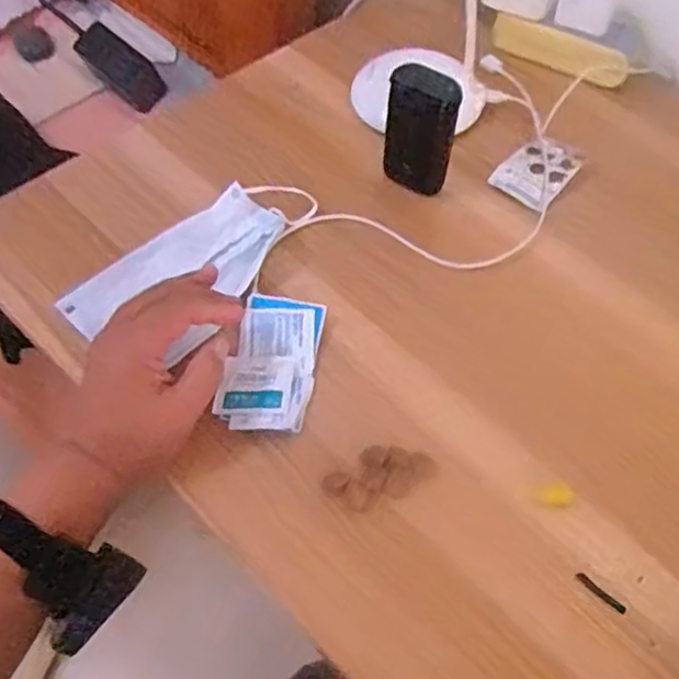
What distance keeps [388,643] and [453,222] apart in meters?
0.337

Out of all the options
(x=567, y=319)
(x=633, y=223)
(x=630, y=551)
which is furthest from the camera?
(x=633, y=223)

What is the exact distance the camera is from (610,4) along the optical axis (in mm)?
642

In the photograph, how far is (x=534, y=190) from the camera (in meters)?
0.570

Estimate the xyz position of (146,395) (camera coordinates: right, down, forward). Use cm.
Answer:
(-11.0, 3.5, 38.7)

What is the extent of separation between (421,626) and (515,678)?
0.199 feet

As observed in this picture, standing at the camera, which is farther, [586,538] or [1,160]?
[1,160]

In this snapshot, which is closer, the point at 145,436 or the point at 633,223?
the point at 145,436

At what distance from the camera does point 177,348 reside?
408 mm

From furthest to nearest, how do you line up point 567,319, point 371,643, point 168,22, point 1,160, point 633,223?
point 168,22 > point 1,160 > point 633,223 > point 567,319 > point 371,643

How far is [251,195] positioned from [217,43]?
1.742 ft

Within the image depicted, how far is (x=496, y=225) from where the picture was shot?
0.554m

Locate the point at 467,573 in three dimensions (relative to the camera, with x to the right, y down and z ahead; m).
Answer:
(0.079, 0.144, 0.387)

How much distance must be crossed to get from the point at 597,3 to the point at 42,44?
75.7 cm

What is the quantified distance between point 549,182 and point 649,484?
266mm

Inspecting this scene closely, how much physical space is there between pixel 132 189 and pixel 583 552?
1.427ft

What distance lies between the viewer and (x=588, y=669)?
35.7 cm

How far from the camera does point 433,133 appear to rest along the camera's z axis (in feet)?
1.734

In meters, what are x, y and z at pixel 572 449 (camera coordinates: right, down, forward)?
(0.155, 0.075, 0.432)

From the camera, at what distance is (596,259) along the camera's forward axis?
1.779 ft

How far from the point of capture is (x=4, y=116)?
2.760ft

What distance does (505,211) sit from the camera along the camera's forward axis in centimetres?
56.4

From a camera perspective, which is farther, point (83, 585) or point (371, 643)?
point (83, 585)
